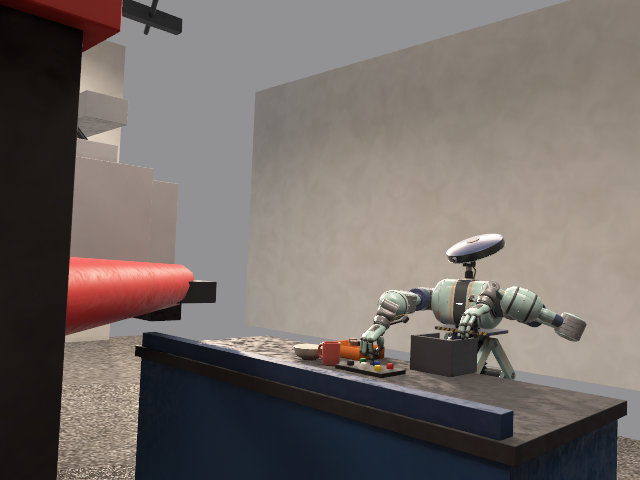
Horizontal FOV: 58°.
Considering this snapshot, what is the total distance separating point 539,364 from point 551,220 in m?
1.774

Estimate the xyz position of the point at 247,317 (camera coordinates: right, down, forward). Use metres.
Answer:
(-1.407, 1.504, 11.210)

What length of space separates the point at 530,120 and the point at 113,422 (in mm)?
5958

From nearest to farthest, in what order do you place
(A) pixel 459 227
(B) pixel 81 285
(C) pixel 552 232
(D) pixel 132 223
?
1. (B) pixel 81 285
2. (D) pixel 132 223
3. (C) pixel 552 232
4. (A) pixel 459 227

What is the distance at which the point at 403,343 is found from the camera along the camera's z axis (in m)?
8.554

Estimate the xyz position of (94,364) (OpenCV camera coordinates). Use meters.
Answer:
(-2.554, 1.410, 6.542)

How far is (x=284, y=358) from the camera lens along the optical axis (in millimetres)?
2315

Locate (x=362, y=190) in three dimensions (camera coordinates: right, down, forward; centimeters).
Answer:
(68.5, -79.7, 930.4)

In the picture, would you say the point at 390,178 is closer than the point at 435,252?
No

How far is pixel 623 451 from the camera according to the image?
160.86 inches

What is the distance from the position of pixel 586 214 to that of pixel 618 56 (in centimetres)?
184.4

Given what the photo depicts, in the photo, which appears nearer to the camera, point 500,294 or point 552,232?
point 500,294

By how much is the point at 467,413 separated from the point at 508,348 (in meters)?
6.441

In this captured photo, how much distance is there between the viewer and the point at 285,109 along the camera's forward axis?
10775 millimetres

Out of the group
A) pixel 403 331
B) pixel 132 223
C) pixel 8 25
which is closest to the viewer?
pixel 8 25

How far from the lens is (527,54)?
24.415 ft

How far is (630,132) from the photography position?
6.512 meters

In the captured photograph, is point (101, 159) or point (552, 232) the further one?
point (552, 232)

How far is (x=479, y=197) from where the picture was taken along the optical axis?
7.808m

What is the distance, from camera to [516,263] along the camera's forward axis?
24.210ft

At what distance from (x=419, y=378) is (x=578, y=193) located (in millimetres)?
5681

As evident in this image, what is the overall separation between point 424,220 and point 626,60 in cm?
321.8

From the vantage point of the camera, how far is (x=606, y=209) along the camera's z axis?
6.645 metres
